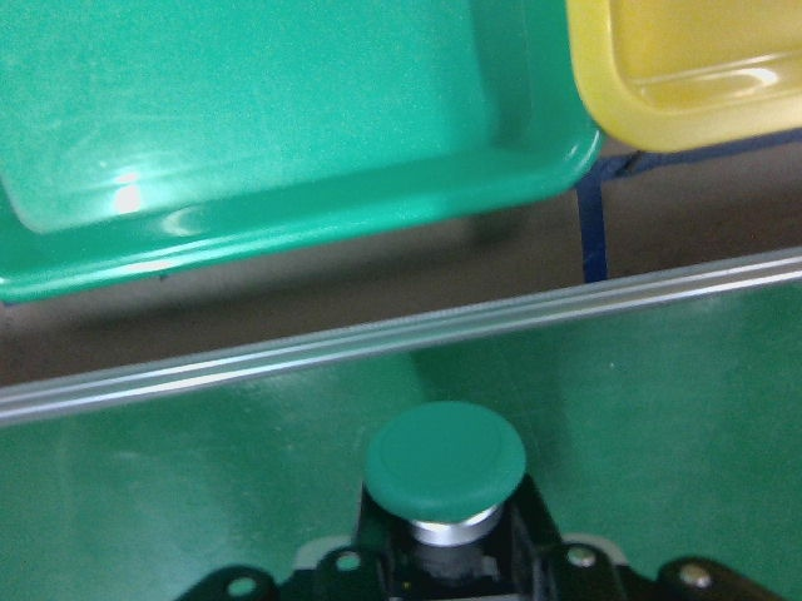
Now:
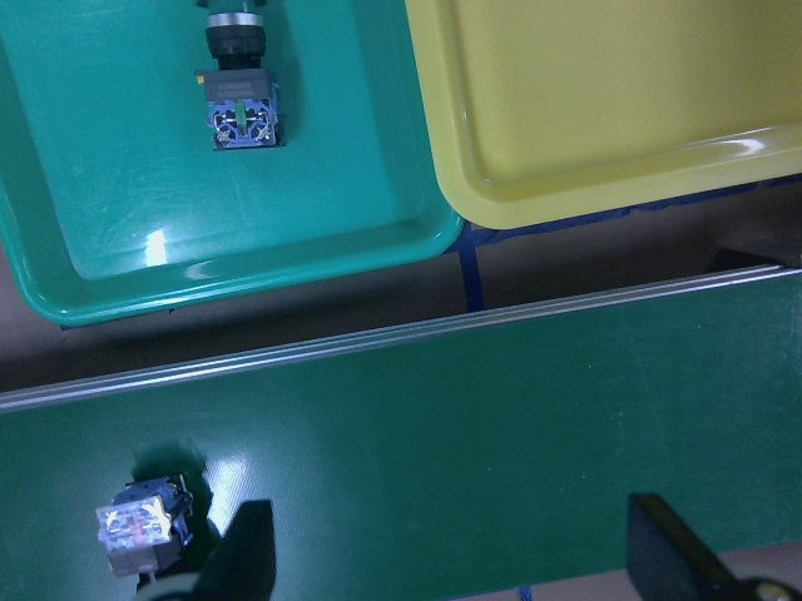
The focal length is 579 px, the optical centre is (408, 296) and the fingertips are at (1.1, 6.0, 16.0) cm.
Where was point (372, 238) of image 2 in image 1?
[462, 167]
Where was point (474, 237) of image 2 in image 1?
[601, 168]
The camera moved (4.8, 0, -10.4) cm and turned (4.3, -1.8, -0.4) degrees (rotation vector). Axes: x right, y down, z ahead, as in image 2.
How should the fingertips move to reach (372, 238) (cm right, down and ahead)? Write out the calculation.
Same point in image 1: (462, 167)
Lens distortion: small
With the camera's turn undone = (462, 167) rotated by (-4.3, 1.8, 0.4) degrees = (480, 212)
Parallax in x = 480 - 372 = 108 px
Pixels from centre = 480 - 408 = 72 px
Depth = (focal length × move right - pixels from centre × move ahead) / parallax = (579 × 4.8 - 72 × (-10.4)) / 108 = (2779.2 - (-748.8)) / 108 = 3528 / 108 = 32.7 cm
Right of the camera = (x - centre x) × depth / focal length = (372 - 408) × 32.7 / 579 = -2.0 cm
Down from the camera = (y - centre y) × depth / focal length = (238 - 296) × 32.7 / 579 = -3.3 cm
Offset = (right, down, depth) - fingertips = (-2.0, -3.3, 32.7) - (1.1, 6.0, 16.0) = (-3.1, -9.3, 16.7) cm
Is that point where the fingertips would close? no
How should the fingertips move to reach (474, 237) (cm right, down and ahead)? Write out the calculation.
Same point in image 1: (601, 168)
Lens distortion: small
With the camera's turn undone = (601, 168) rotated by (-4.3, 1.8, 0.4) degrees = (619, 213)
Parallax in x = 619 - 474 = 145 px
Pixels from centre = 619 - 408 = 211 px
Depth = (focal length × move right - pixels from centre × move ahead) / parallax = (579 × 4.8 - 211 × (-10.4)) / 145 = (2779.2 - (-2194.4)) / 145 = 4973.6 / 145 = 34.3 cm
Right of the camera = (x - centre x) × depth / focal length = (474 - 408) × 34.3 / 579 = 3.9 cm
Down from the camera = (y - centre y) × depth / focal length = (237 - 296) × 34.3 / 579 = -3.5 cm
Offset = (right, down, depth) - fingertips = (3.9, -3.5, 34.3) - (1.1, 6.0, 16.0) = (2.8, -9.5, 18.3) cm
Is that point where the fingertips would close? no
